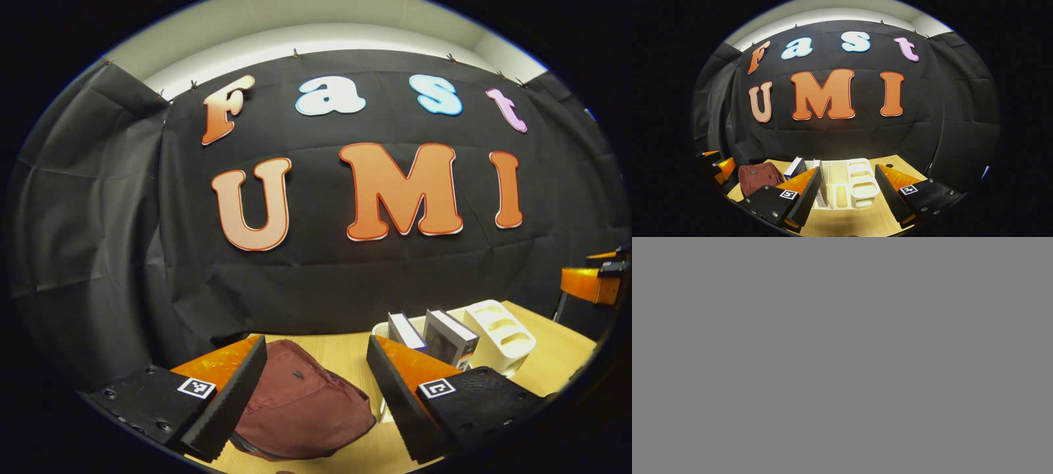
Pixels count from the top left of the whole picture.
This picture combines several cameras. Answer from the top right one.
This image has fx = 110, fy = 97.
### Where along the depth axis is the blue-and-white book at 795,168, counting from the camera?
Around 32.0 cm

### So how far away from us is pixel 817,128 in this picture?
Around 61.0 cm

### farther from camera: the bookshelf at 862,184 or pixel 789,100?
Pixel 789,100

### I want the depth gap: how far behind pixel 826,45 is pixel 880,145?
Around 18.9 cm

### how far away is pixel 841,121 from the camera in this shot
Around 59.9 cm

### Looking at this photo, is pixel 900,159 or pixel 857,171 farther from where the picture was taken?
Pixel 900,159

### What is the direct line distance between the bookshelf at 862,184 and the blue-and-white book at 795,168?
Around 26.2 cm

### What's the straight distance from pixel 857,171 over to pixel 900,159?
Around 45.8 cm

